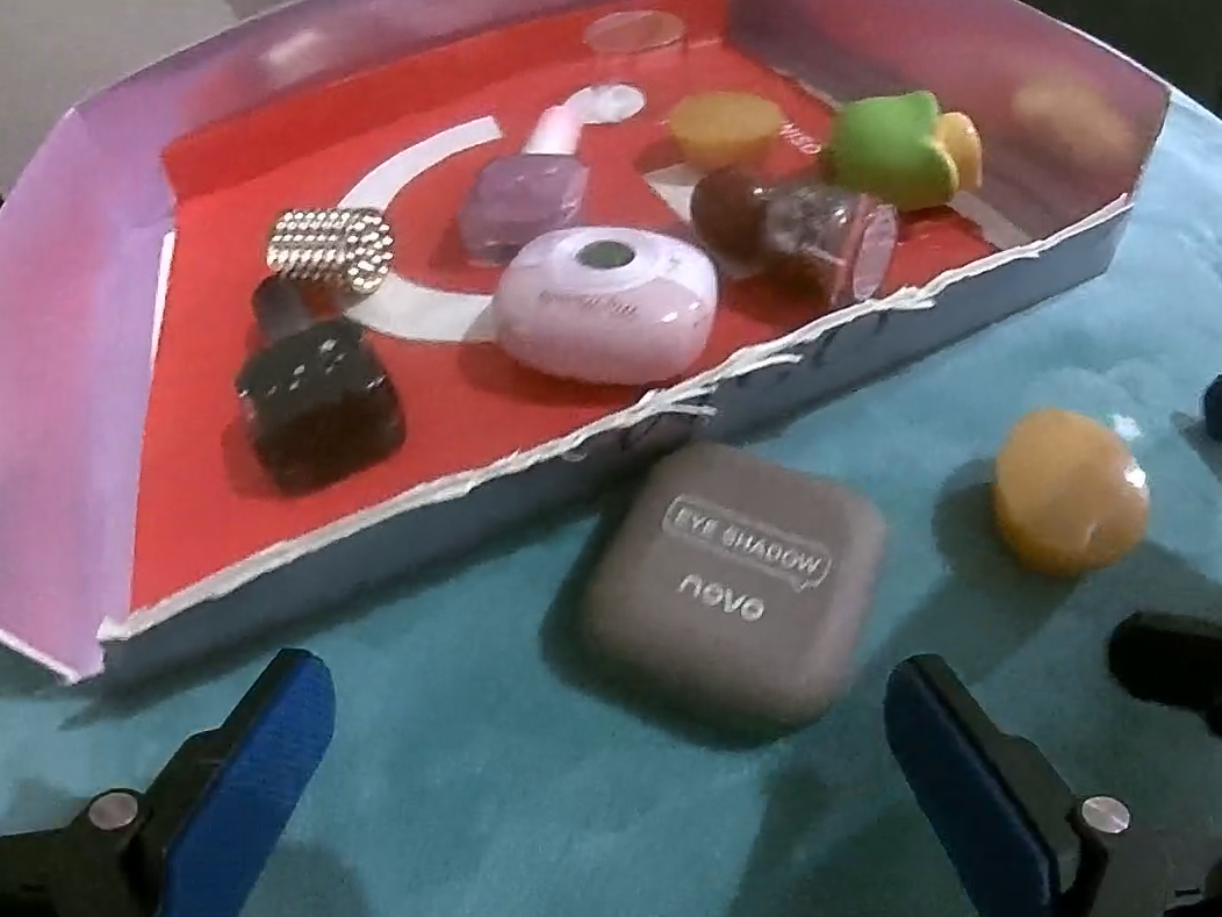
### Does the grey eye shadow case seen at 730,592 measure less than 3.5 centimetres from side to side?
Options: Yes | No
No

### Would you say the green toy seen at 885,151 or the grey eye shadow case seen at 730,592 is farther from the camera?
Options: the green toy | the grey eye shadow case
the green toy

